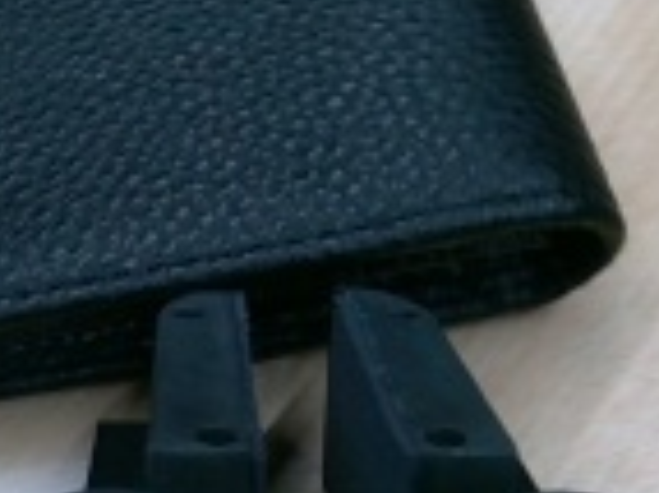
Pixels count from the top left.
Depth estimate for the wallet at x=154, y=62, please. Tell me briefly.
Estimated at 0.104 m.
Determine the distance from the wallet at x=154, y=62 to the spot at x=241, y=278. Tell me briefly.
0.026 m or so.
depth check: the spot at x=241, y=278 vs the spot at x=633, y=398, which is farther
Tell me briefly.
The spot at x=633, y=398 is farther.
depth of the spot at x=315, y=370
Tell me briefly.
Somewhere near 0.108 m.
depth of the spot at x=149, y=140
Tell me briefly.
I'd estimate 0.099 m.
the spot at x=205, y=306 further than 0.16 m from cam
No
